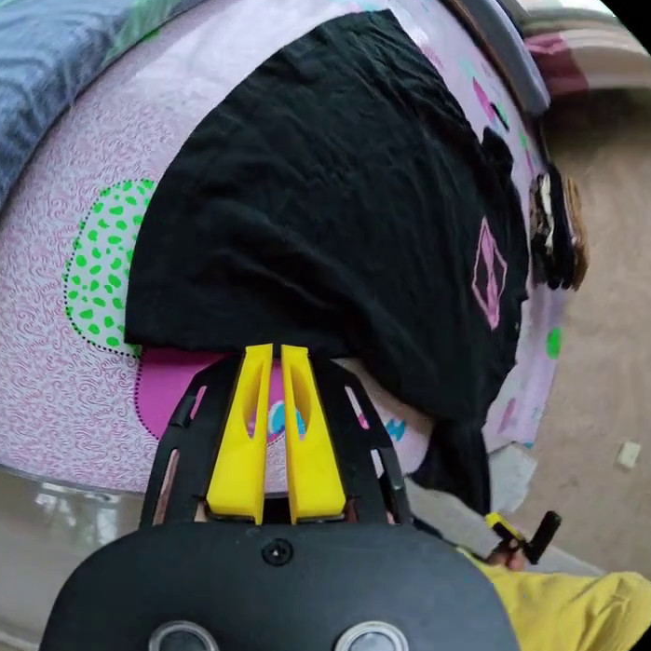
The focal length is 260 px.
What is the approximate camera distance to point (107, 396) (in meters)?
0.131

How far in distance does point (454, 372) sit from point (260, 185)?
0.365m

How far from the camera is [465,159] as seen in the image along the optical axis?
1.223ft

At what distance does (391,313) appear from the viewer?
27.6 centimetres

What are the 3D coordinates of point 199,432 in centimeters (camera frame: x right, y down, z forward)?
(-4.0, 3.4, 7.2)

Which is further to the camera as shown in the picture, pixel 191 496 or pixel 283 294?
pixel 283 294

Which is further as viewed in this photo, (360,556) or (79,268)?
(79,268)

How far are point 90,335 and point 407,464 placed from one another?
0.411 metres

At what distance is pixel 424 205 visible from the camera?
30.6 cm

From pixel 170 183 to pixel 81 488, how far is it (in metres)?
0.228

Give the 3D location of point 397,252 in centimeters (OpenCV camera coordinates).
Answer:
(7.9, -7.9, 27.7)

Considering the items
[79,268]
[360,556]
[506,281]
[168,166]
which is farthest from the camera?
[506,281]

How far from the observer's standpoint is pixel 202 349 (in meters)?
0.165

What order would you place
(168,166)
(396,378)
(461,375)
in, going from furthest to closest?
(461,375)
(396,378)
(168,166)

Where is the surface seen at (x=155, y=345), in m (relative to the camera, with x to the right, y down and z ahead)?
(-0.110, 0.011, 0.145)

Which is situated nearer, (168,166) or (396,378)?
(168,166)

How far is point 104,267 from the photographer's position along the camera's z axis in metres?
0.126

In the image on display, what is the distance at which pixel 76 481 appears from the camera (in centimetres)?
11.0

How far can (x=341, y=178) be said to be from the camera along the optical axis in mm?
225

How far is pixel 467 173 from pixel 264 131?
15.05 inches

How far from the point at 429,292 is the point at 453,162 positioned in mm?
237

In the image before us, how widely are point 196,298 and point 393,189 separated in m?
0.237

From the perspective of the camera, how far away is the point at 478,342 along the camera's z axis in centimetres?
43.3
